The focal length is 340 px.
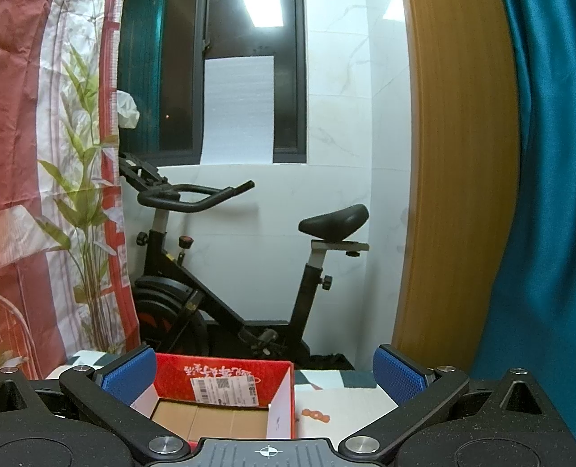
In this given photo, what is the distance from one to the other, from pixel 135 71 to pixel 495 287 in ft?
5.856

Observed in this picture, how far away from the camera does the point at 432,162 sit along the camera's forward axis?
29.10 inches

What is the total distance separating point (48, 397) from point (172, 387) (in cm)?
60.6

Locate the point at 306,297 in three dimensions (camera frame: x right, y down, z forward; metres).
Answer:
(0.066, 0.223, 1.154)

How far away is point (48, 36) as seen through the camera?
55.3 cm

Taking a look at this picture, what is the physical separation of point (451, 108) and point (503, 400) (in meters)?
0.809

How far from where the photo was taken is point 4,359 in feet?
1.545

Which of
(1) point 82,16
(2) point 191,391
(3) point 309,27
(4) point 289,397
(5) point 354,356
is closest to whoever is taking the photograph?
(4) point 289,397

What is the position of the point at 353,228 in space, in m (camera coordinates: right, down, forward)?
(0.203, -0.018, 1.020)

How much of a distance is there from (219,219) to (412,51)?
1.006 meters

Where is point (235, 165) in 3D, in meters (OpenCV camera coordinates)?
(-0.219, -0.288, 1.373)

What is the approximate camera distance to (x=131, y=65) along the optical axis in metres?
1.472

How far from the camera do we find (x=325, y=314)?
1.464m

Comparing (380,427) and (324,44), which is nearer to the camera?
(380,427)

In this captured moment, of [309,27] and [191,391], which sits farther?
[309,27]

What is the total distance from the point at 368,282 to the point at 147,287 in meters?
0.880

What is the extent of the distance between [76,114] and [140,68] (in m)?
0.944

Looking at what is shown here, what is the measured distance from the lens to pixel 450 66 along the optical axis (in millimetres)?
686

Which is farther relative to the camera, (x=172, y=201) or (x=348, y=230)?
(x=348, y=230)

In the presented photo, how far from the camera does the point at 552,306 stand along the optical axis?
0.366 meters

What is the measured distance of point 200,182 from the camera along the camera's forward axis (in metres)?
1.397

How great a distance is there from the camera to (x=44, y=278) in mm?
639

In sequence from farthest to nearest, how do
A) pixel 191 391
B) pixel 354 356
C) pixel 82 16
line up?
pixel 354 356 → pixel 82 16 → pixel 191 391
